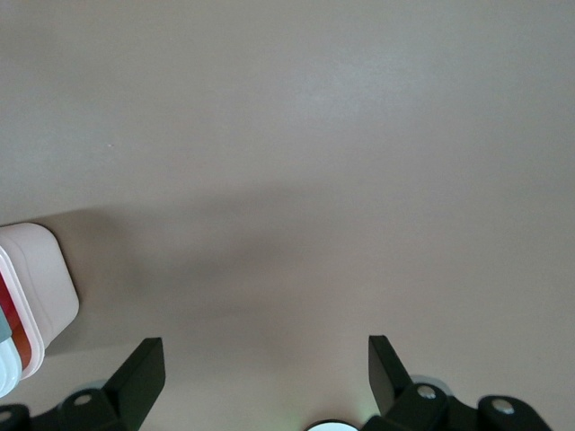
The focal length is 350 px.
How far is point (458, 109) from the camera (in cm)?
53.3
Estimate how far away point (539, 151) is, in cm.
54.3
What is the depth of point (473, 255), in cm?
58.7
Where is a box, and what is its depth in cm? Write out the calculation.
Location: (40, 279)
Endpoints: (16, 224), (51, 341)
Size in the image = √((51 − 16)² + (341 − 224)²) = 122 px
Real size ≈ 19.6 cm
Distance = focal length × real size / size in the image = 350 × 19.6 / 122 = 56.2 cm
